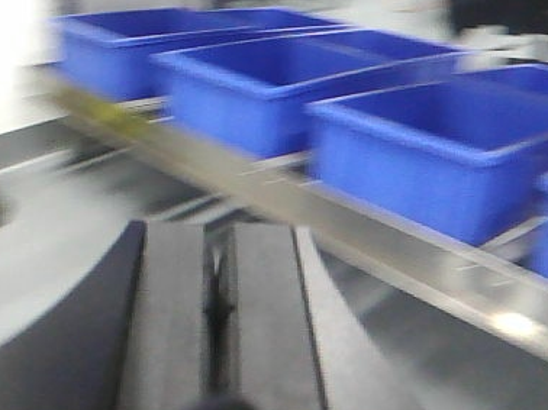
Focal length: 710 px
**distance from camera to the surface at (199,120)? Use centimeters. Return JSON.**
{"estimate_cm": 156.9}

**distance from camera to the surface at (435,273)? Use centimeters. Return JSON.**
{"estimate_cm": 126.4}

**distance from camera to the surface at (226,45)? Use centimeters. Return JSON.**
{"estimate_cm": 172.1}

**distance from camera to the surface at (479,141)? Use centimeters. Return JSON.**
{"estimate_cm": 163.2}

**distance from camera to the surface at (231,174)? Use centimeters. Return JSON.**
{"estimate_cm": 150.2}

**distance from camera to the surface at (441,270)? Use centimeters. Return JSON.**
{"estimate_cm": 125.7}

